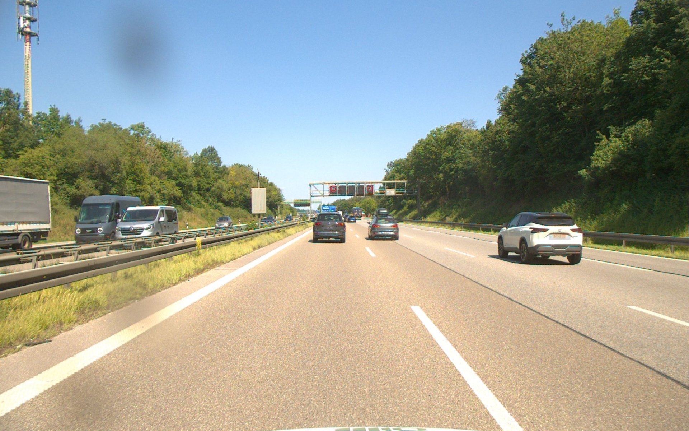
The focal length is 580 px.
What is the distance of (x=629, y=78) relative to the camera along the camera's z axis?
141ft

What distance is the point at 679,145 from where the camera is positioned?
106ft

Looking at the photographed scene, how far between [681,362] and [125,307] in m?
7.82

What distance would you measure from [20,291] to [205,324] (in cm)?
235

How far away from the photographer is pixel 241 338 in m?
7.19

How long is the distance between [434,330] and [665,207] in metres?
28.7

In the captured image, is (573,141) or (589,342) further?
(573,141)

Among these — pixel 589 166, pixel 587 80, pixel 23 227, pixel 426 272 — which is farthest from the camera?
pixel 587 80

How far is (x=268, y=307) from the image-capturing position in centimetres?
953

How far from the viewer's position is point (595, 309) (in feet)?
31.5

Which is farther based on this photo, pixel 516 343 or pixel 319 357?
pixel 516 343

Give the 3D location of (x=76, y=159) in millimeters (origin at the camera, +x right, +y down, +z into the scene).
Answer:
(-30808, -5598, 65201)

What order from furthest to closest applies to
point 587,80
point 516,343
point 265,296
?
point 587,80 → point 265,296 → point 516,343

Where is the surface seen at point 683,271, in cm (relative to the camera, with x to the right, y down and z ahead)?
(929, 159, 1617)

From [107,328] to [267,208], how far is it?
3265 cm

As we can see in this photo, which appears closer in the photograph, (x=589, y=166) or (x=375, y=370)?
(x=375, y=370)

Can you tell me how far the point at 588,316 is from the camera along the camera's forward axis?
8.88 m

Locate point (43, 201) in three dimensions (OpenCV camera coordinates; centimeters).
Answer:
(-1754, -58, 3312)

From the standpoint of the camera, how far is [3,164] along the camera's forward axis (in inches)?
2188

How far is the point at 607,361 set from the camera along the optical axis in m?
6.10

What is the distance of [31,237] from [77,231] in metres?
27.8

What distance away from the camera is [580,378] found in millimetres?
5440

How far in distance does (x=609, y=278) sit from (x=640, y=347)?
8.06m
